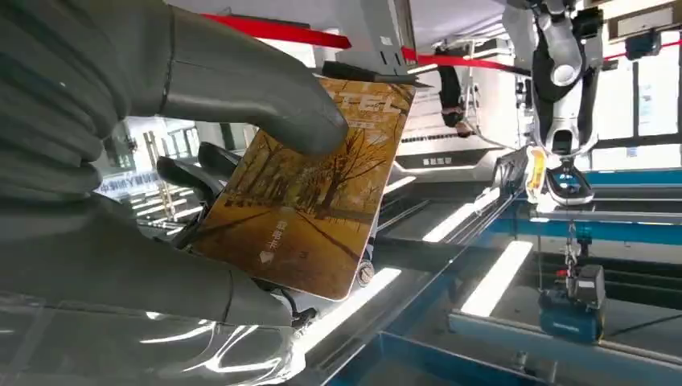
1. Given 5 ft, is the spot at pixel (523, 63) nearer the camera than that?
No.
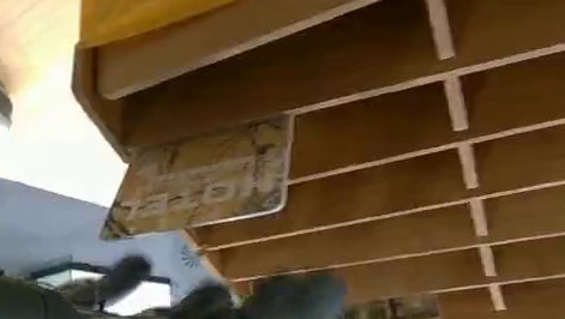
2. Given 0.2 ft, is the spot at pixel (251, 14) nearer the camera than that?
No.
